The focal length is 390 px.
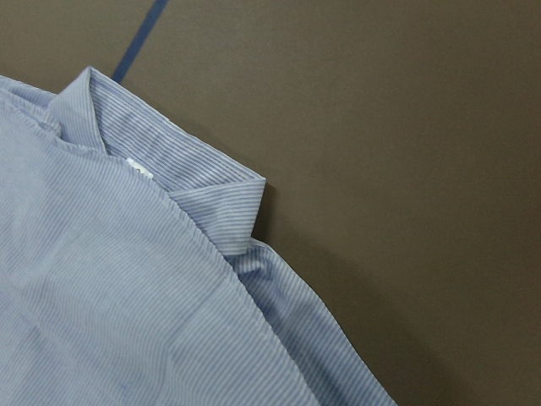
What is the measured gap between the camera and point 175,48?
0.268m

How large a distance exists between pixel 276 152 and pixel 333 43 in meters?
0.073

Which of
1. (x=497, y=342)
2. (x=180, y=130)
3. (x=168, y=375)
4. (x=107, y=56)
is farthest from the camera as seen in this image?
(x=107, y=56)

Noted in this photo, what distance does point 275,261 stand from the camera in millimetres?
229

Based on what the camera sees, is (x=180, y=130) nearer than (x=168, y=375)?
No

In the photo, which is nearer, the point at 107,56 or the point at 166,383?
the point at 166,383

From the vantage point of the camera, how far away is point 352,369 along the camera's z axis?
0.212 metres

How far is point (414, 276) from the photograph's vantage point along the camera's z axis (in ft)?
0.683

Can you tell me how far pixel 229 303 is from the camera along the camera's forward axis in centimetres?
21.1

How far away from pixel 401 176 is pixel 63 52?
266 mm

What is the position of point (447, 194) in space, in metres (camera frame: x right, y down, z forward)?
(0.093, -0.004, 0.207)

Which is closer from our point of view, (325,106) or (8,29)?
(325,106)

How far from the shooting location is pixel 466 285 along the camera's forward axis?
200 millimetres

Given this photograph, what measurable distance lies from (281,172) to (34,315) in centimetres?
20.0

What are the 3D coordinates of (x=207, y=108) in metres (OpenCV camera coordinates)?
(-0.042, -0.061, 0.256)

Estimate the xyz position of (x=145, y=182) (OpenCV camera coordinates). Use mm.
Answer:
(-82, -13, 254)

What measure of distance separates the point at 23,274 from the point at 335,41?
0.256 m

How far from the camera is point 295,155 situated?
235 mm

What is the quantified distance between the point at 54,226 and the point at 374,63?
0.223 m

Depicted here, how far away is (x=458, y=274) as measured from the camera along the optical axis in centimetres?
20.2

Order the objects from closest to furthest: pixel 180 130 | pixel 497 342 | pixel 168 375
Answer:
pixel 497 342
pixel 168 375
pixel 180 130

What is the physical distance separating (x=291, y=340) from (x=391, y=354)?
0.055 metres

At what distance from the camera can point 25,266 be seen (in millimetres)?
263
